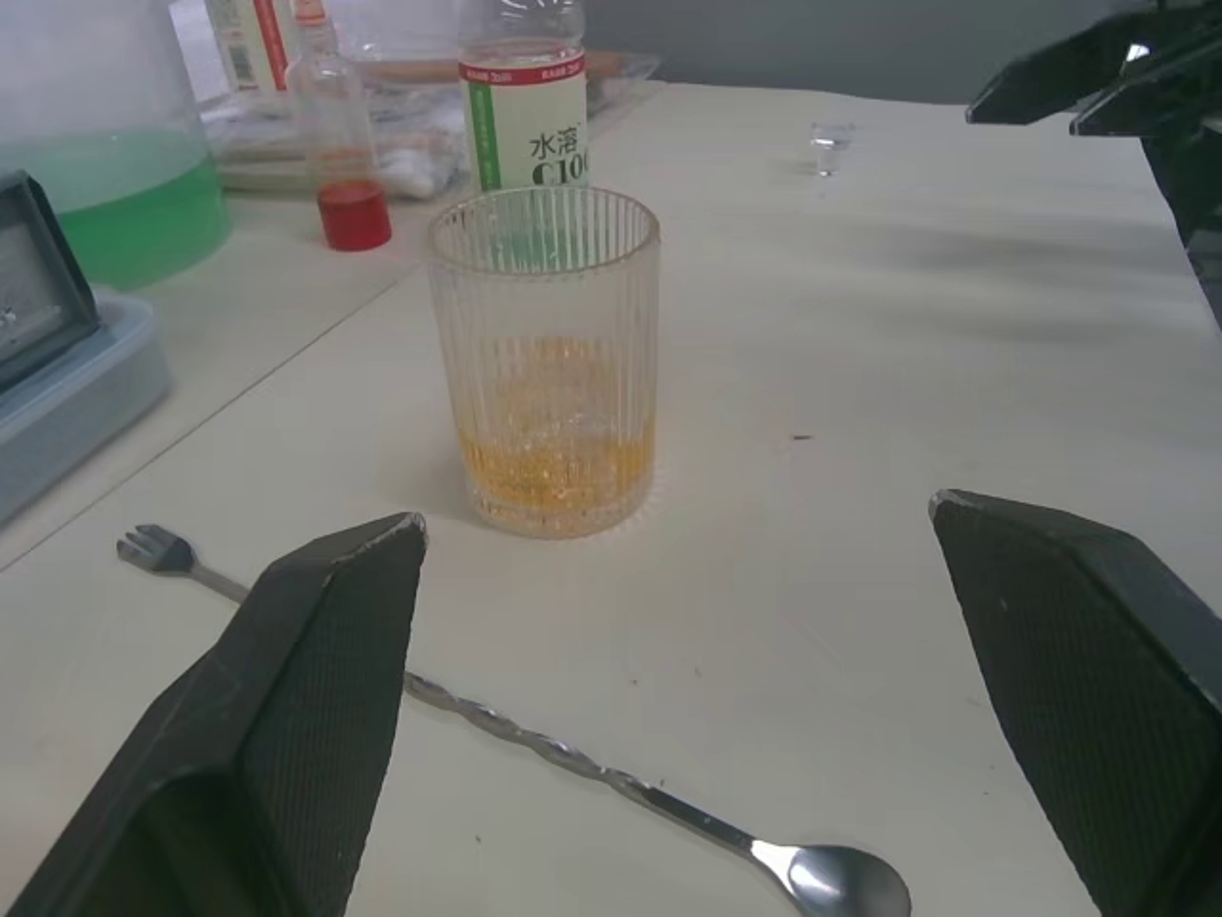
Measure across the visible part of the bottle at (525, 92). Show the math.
Real size ≈ 5.7 cm
Endpoints: (465, 95), (585, 91)
Size in the image = √((585 - 465)² + (95 - 91)²) = 120 px
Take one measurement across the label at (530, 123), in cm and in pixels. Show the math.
Real size ≈ 5.7 cm
Endpoints: (469, 128), (585, 119)
Size in the image = √((585 - 469)² + (128 - 119)²) = 116 px
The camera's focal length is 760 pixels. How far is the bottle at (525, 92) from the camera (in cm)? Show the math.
Distance = focal length · real size / size in the image = 760 · 5.7 / 120 = 36.1 cm
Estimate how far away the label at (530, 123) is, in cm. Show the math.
Distance = focal length · real size / size in the image = 760 · 5.7 / 116 = 37.3 cm
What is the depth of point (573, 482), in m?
0.241
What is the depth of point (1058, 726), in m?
0.074
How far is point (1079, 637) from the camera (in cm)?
7.0
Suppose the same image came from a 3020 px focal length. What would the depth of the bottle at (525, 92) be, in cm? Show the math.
Distance = focal length · real size / size in the image = 3020 · 5.7 / 120 = 143.4 cm
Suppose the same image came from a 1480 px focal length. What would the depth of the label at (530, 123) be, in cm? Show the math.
Distance = focal length · real size / size in the image = 1480 · 5.7 / 116 = 72.7 cm
